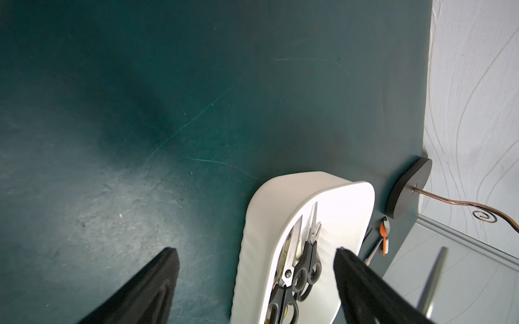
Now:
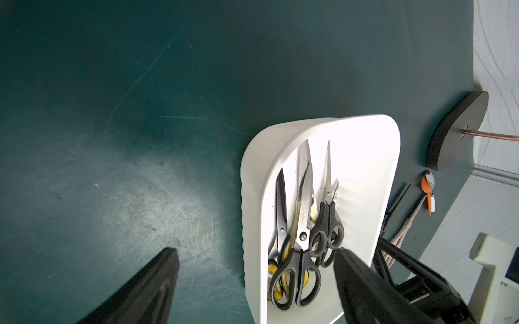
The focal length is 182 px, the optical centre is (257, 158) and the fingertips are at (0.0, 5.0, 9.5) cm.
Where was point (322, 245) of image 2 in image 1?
[303, 280]
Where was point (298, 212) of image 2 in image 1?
[285, 250]
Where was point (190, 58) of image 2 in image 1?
[226, 115]
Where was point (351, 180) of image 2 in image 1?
[332, 224]
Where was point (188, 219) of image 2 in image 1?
[191, 251]
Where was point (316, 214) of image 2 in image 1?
[300, 252]
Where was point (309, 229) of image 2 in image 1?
[294, 266]
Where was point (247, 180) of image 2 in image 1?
[252, 220]
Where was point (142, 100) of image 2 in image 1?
[180, 144]
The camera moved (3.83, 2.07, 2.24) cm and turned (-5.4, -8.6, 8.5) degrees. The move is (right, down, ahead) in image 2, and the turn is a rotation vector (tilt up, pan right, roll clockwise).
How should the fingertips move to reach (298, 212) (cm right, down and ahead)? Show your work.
In image 1: (285, 250)
Lens distortion: small
Corrected for the turn = (285, 250) rotated by (5.4, 8.6, -8.5) degrees = (324, 226)
Parallax in x = 324 - 298 = 26 px
Pixels from centre = 324 - 257 = 67 px
Depth = (focal length × move right - pixels from centre × move ahead) / parallax = (182 × 3.83 - 67 × 2.24) / 26 = (697.06 - 150.08) / 26 = 546.98 / 26 = 21.0 cm
Right of the camera ≈ 4.7 cm
Down from the camera ≈ 5.8 cm
Offset = (right, down, depth) - fingertips = (4.7, 5.8, 21.0) - (0.0, 5.0, 9.5) = (4.7, 0.8, 11.5) cm
Between the fingers? no
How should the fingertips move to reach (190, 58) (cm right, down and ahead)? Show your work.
In image 1: (226, 115)
Lens distortion: small
Corrected for the turn = (226, 115) rotated by (5.4, 8.6, -8.5) degrees = (246, 100)
Parallax in x = 246 - 190 = 56 px
Pixels from centre = 246 - 257 = -11 px
Depth = (focal length × move right - pixels from centre × move ahead) / parallax = (182 × 3.83 - (-11) × 2.24) / 56 = (697.06 - (-24.64)) / 56 = 721.7 / 56 = 12.9 cm
Right of the camera ≈ -4.8 cm
Down from the camera ≈ -6.6 cm
Offset = (right, down, depth) - fingertips = (-4.8, -6.6, 12.9) - (0.0, 5.0, 9.5) = (-4.8, -11.6, 3.4) cm
Between the fingers? no
